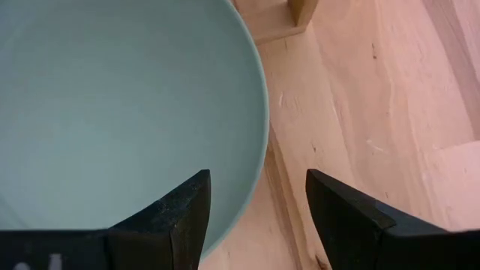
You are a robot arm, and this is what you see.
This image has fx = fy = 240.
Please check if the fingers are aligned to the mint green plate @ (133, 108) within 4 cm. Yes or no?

no

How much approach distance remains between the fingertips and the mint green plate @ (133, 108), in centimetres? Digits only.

6.4

